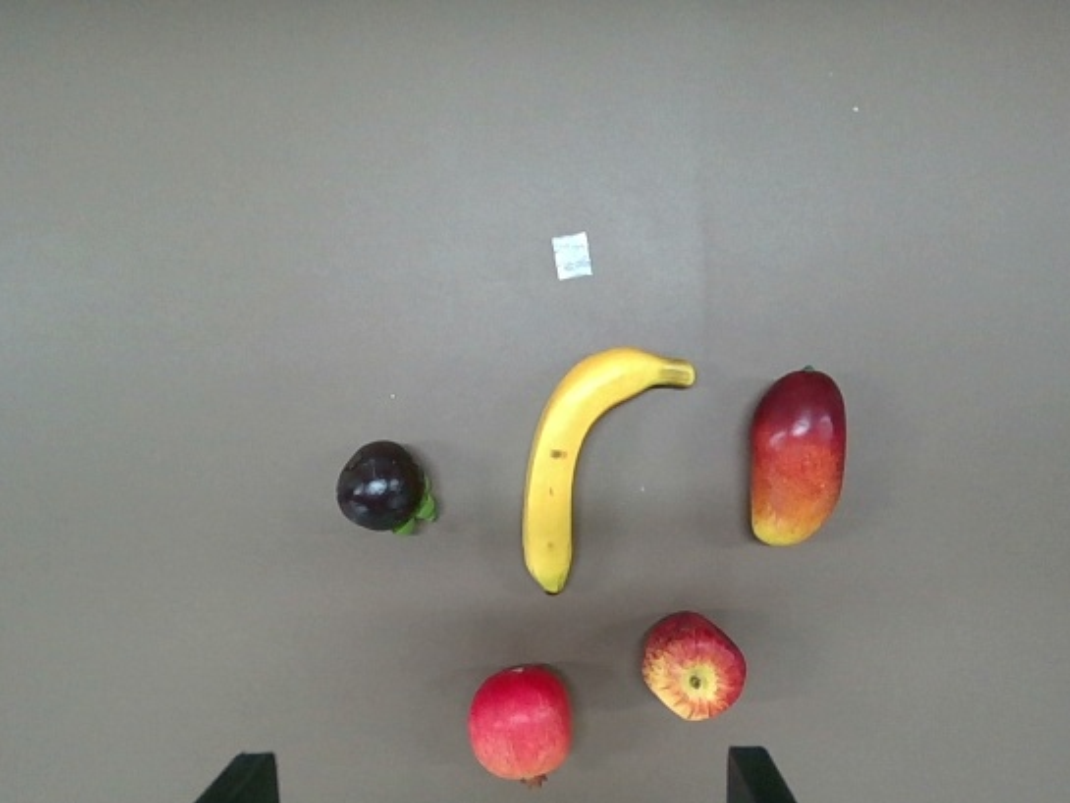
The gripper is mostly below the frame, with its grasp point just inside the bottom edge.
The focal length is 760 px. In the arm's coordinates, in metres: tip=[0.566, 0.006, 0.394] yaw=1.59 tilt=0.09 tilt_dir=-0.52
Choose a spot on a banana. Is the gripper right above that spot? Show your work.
Banana: pixel (609, 377)
Spot straight below the gripper: (566, 481)
Error right in the image ≈ 0.030 m
Error up in the image ≈ 0.069 m
Image right, in the arm's axes = (cos(yaw), sin(yaw)) = (cos(1.59), sin(1.59)) = (-0.019, 1.000)
Image up, in the arm's axes = (-sin(yaw), cos(yaw)) = (-1.000, -0.019)
Move = error right × image right + error up × image up = 0.030 × (-0.019, 1.000) + 0.069 × (-1.000, -0.019) = (-0.070, 0.029) m
Target = tip + move = (0.566, 0.006) + (-0.070, 0.029) = (0.496, 0.035) m
Distance to move = √((-0.070)² + 0.029²) = 0.076 m
Lined up (within 0.02 m)? 0.076 ≥ 0.02, so no
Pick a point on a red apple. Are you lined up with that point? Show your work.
Red apple: pixel (692, 666)
Spot straight below the gripper: (566, 481)
Error right in the image ≈ 0.084 m
Error up in the image ≈ -0.125 m
Image right, in the arm's axes = (cos(yaw), sin(yaw)) = (cos(1.59), sin(1.59)) = (-0.019, 1.000)
Image up, in the arm's axes = (-sin(yaw), cos(yaw)) = (-1.000, -0.019)
Move = error right × image right + error up × image up = 0.084 × (-0.019, 1.000) + (-0.125) × (-1.000, -0.019) = (0.123, 0.086) m
Target = tip + move = (0.566, 0.006) + (0.123, 0.086) = (0.689, 0.092) m
Distance to move = √(0.123² + 0.086²) = 0.150 m
Lined up (within 0.02 m)? 0.150 ≥ 0.02, so no
